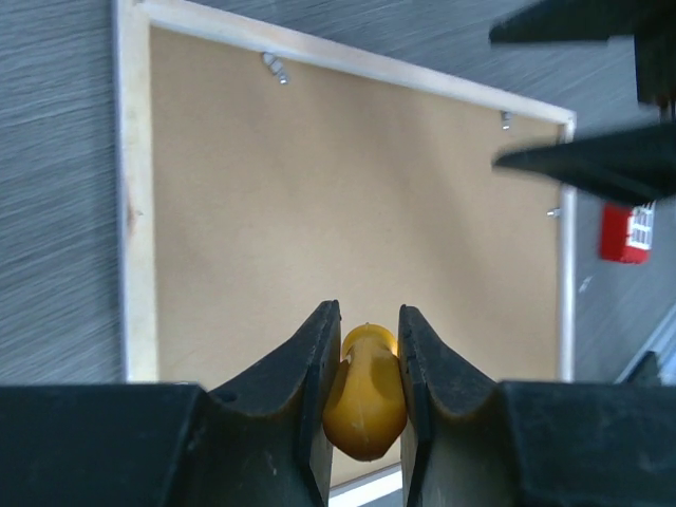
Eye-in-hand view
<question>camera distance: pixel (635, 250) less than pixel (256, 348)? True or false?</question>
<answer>false</answer>
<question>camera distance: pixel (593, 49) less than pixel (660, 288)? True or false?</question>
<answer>true</answer>
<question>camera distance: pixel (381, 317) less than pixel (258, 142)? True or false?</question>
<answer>false</answer>
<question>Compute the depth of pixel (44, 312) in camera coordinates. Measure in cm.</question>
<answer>25.0</answer>
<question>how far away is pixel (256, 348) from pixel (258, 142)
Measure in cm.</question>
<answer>13.4</answer>
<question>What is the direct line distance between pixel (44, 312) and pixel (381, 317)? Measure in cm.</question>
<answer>21.6</answer>
